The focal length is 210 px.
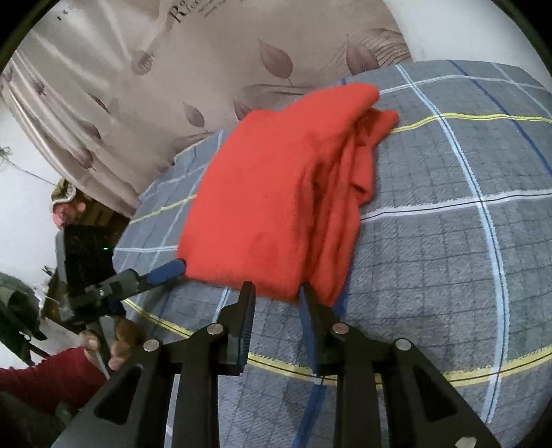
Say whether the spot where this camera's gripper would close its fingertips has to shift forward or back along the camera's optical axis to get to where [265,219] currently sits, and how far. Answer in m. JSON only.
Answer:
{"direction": "forward", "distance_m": 0.029}

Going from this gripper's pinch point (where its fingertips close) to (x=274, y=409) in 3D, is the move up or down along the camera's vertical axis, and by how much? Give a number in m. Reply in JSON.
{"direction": "down", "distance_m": 0.074}

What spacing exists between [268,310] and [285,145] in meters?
0.143

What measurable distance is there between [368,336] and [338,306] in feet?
0.090

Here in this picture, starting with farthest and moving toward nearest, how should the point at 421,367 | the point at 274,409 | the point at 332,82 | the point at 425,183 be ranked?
1. the point at 332,82
2. the point at 425,183
3. the point at 274,409
4. the point at 421,367

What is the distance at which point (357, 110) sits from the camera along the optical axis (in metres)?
0.155

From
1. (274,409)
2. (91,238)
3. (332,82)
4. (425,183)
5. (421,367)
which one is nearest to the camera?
(421,367)

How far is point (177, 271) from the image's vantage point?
0.707ft

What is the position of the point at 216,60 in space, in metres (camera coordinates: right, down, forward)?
(-0.115, -0.344, 0.304)

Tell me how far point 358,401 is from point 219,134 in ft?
1.769

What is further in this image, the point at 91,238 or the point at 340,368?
the point at 91,238

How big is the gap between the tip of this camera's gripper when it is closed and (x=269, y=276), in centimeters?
1.4

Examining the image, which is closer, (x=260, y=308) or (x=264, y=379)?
(x=264, y=379)

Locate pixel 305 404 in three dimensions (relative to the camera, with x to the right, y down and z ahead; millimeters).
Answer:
(18, 99, 93)

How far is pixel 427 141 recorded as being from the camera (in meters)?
0.142

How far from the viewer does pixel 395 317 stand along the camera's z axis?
96 mm

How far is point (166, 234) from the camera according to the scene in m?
0.345

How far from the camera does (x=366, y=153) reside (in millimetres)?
159

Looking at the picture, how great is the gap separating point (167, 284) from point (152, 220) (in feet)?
0.903

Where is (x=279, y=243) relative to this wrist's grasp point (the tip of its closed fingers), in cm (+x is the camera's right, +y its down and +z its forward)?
(0.2, -3.0, 1.1)

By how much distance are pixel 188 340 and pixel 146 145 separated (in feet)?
2.393

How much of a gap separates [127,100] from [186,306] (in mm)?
590

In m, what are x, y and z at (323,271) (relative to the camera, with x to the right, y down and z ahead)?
(0.030, 0.023, 0.127)

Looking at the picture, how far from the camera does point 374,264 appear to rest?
121 millimetres

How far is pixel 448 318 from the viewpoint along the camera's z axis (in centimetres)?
7.7

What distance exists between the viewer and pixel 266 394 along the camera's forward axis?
0.357ft

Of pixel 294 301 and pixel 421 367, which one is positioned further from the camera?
pixel 294 301
